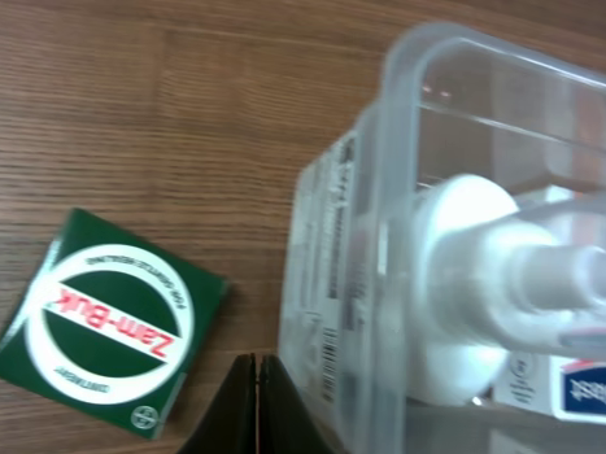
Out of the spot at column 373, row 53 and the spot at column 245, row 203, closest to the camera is the spot at column 245, row 203.
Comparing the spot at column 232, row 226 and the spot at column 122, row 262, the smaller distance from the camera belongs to the spot at column 122, row 262.
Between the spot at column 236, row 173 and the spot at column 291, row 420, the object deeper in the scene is the spot at column 236, row 173.
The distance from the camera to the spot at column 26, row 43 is 17 cm.
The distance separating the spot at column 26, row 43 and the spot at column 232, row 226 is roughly 12 cm.
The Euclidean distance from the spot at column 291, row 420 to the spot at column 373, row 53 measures 22 cm.
